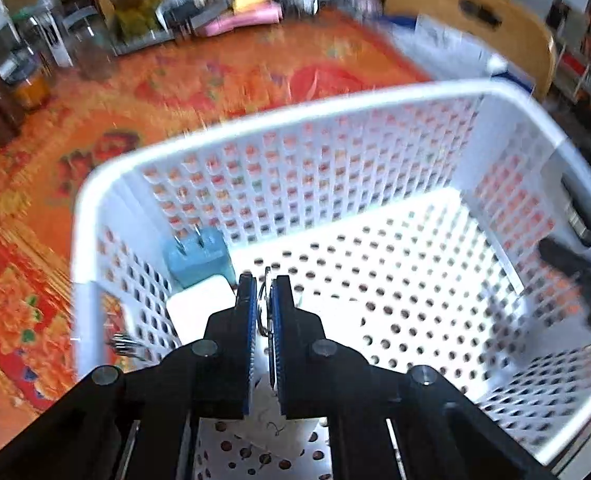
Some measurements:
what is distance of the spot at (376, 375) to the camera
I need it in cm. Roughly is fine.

7 centimetres

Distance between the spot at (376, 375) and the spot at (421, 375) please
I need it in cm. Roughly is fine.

1 centimetre

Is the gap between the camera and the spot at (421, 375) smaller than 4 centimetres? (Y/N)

N

